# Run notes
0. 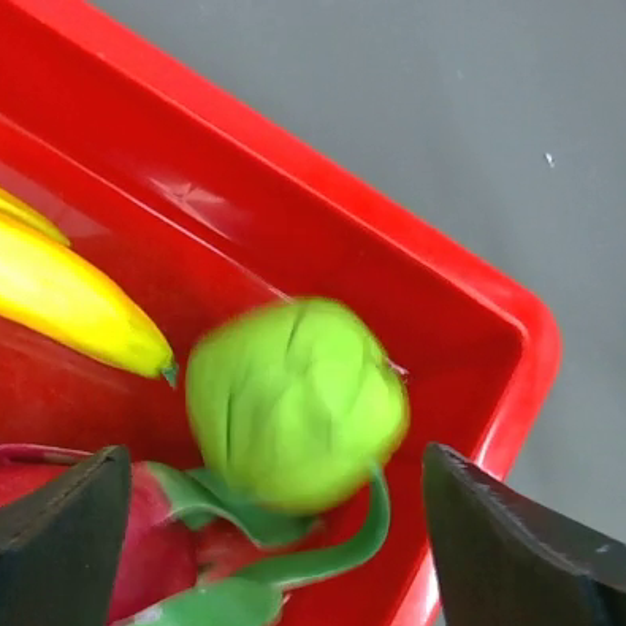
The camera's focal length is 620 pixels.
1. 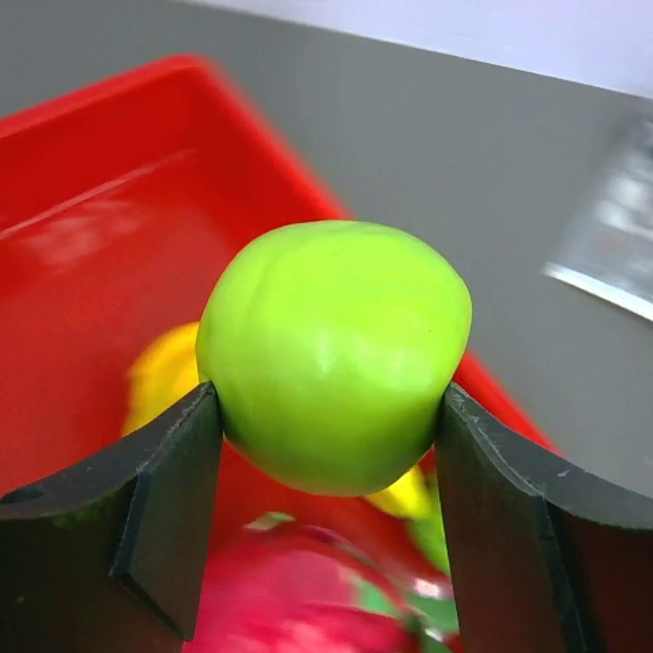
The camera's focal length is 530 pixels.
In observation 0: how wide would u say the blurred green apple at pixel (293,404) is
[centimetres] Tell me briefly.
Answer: I'd say 6.7 cm.
